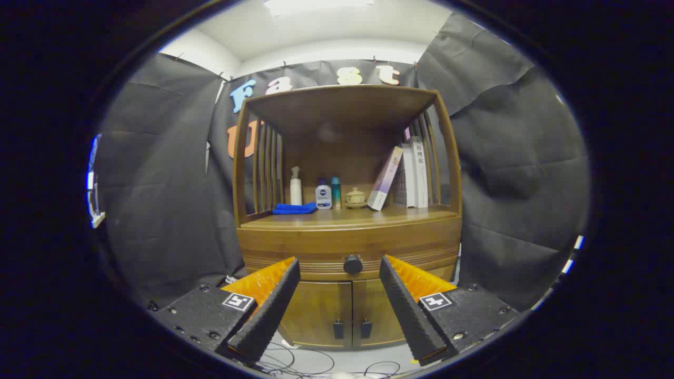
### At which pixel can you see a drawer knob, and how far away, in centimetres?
<353, 263>, 30 centimeters

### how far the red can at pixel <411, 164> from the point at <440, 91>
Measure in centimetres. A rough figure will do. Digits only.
not in frame

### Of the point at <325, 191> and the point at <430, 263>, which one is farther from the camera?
point at <325, 191>

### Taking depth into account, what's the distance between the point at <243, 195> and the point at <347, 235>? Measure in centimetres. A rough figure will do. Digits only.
27

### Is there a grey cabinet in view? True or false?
false

